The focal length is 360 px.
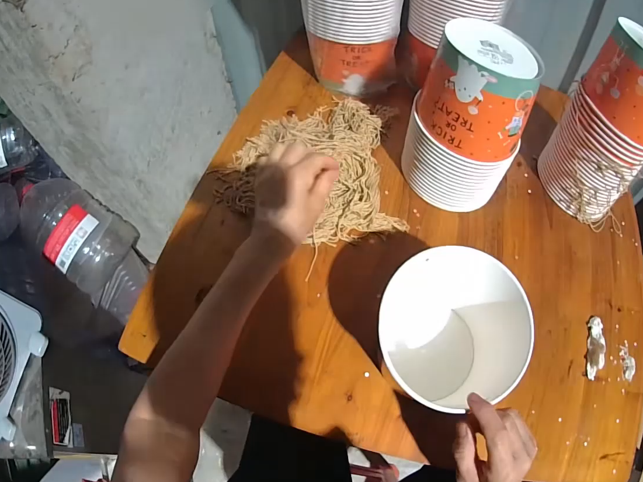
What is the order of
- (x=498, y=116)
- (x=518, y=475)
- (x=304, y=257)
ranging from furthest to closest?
(x=304, y=257) > (x=498, y=116) > (x=518, y=475)

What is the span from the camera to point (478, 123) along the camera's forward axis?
0.382 m

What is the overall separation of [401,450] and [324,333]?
7.11 inches

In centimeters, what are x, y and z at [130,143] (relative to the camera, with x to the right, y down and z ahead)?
(-40.9, -21.7, 67.9)

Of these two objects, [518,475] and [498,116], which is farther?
[498,116]

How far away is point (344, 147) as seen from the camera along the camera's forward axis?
48.8 centimetres

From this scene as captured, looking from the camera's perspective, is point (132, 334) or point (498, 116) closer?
point (498, 116)

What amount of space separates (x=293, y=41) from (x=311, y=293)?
63.0cm

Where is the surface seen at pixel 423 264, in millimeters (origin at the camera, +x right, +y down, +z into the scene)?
(106, 24, 365)

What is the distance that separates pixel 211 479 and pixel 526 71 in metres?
1.233

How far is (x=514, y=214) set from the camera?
1.754 ft

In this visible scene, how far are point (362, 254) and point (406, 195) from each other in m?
0.127

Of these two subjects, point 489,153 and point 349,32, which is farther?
point 349,32

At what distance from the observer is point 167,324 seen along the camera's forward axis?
451mm

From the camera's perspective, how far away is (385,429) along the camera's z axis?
1.286 feet

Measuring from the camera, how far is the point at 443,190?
510 millimetres

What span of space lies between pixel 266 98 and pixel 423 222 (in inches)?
14.92

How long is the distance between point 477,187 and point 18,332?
82.9cm

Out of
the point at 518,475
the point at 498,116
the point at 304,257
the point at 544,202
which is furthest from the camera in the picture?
the point at 544,202

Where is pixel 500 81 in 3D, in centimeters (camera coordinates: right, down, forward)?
(19.9, -17.4, 32.9)

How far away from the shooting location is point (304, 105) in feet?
2.091

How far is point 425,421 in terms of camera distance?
1.234ft

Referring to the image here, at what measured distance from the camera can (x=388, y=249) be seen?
19.86 inches
